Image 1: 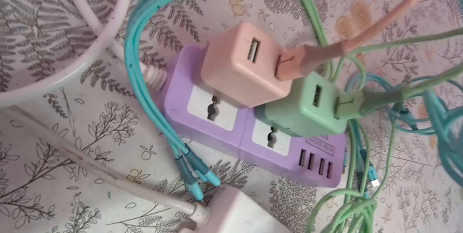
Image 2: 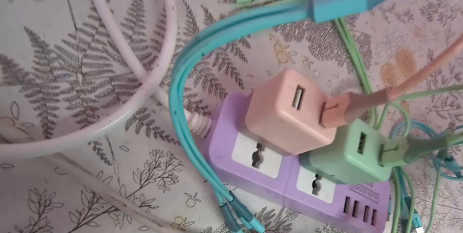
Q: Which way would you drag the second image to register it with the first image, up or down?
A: Up
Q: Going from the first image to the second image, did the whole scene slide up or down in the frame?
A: Down
